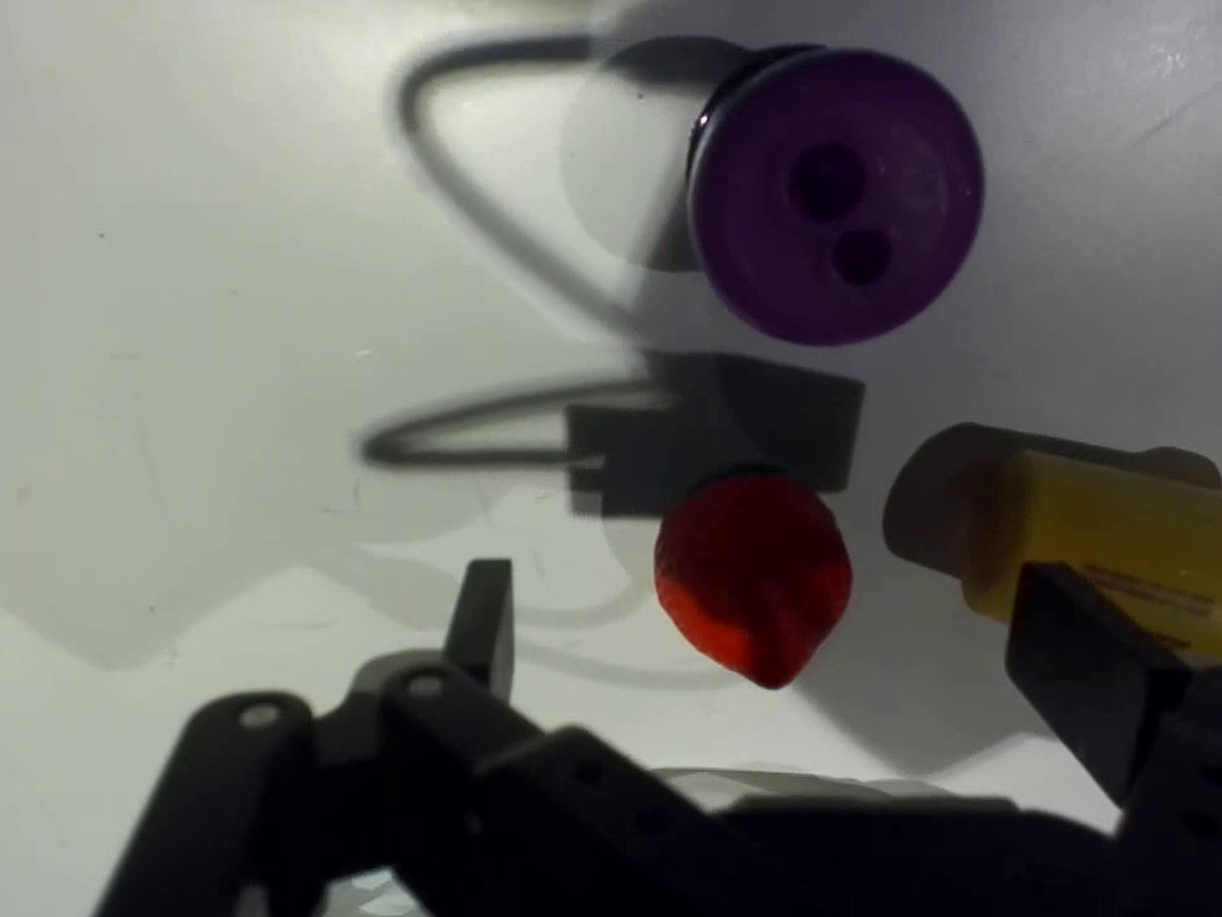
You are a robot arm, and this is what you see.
> Quick one: the yellow cup near (1211, 562) or the purple cup near (831, 157), which is farther out from the camera?
The yellow cup
> Looking at the picture, what's the actual width of the purple cup near (831, 157) (cm)?
~5 centimetres
